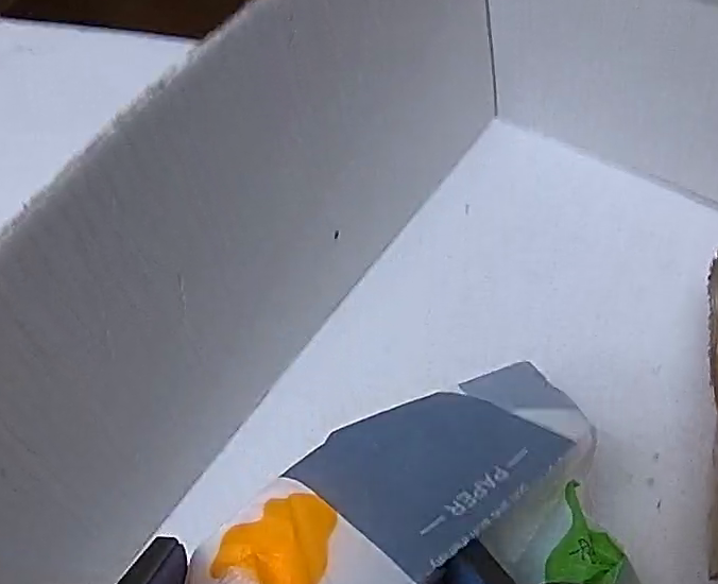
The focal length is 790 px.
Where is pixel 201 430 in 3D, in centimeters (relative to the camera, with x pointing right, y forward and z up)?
(-4.4, 22.0, -3.9)

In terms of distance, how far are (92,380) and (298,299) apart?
7.5cm

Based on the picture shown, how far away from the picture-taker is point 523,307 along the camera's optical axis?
246 millimetres

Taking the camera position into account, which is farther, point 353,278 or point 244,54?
point 353,278

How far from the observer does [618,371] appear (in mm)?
227

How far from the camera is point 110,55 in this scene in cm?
38.3

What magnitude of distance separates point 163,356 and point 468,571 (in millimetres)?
103

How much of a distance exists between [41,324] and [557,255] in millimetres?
164

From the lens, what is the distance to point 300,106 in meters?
0.20

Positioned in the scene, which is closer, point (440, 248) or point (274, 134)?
point (274, 134)

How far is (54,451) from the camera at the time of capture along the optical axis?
6.90 inches

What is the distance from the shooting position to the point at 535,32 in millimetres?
253

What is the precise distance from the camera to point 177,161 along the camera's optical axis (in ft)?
0.58

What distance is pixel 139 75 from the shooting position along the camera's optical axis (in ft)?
1.20

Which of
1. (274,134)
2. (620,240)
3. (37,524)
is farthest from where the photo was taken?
(620,240)

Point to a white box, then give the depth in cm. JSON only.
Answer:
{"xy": [110, 316], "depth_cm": 17.7}

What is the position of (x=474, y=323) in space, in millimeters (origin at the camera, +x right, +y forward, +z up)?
(36, 245, -9)

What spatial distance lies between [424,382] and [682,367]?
0.08m

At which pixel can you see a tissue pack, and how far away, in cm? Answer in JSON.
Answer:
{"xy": [323, 561], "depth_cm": 13.1}
